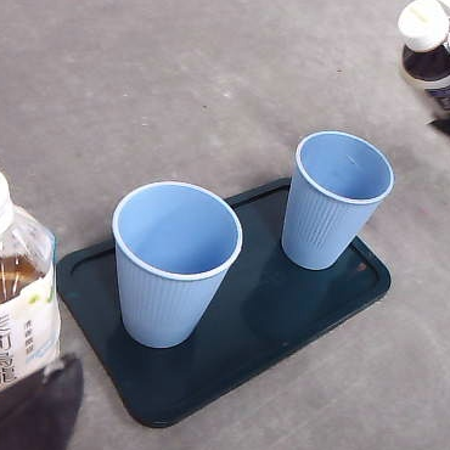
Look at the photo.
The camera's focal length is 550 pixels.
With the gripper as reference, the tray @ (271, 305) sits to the left.
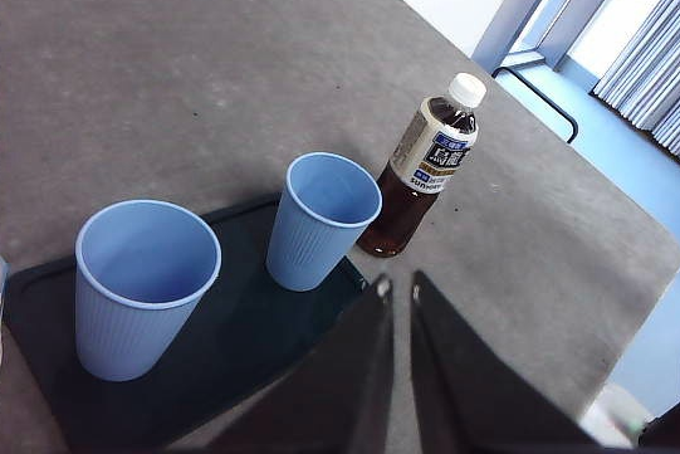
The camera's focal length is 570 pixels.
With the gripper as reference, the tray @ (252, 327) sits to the left.
